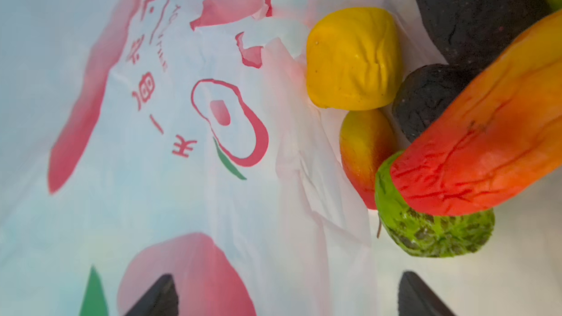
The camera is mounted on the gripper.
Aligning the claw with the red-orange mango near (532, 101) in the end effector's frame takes 8.6 cm right and 4.6 cm up.
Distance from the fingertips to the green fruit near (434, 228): 11.9 cm.
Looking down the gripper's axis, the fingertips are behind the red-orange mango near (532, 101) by 3.4 cm.
